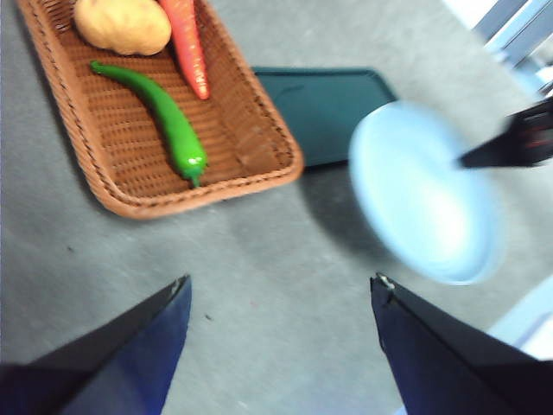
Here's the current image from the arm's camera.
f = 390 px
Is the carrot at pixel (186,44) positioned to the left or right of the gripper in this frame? Left, no doubt.
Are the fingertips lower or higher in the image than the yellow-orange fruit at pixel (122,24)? In the image, the fingertips appear lower than the yellow-orange fruit at pixel (122,24).
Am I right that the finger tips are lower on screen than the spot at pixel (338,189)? Yes.
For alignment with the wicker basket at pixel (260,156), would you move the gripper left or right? Should be left.
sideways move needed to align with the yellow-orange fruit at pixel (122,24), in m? About 0.158 meters left.
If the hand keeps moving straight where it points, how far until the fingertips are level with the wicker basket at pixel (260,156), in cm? Still 28.7 centimeters.
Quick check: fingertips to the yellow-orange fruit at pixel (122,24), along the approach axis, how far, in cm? Close to 31.2 centimeters.
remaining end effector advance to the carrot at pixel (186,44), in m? The carrot at pixel (186,44) is 0.348 meters ahead.
